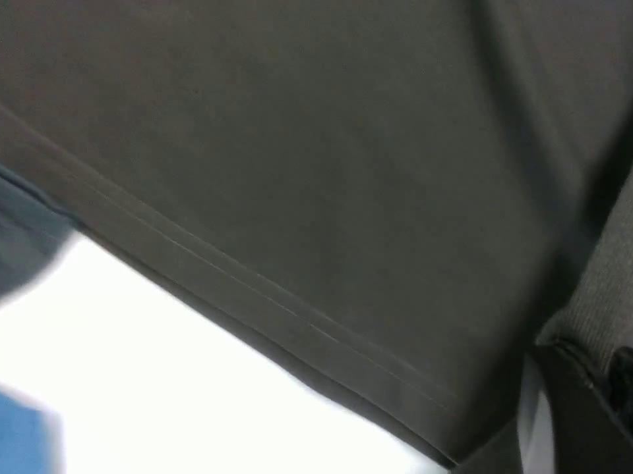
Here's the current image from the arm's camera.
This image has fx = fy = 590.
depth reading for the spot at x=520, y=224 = 23.5 cm.
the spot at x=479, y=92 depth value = 23.3 cm.
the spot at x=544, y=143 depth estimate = 23.0 cm.
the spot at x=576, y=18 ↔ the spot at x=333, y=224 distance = 12.3 cm.
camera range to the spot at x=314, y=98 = 24.3 cm.
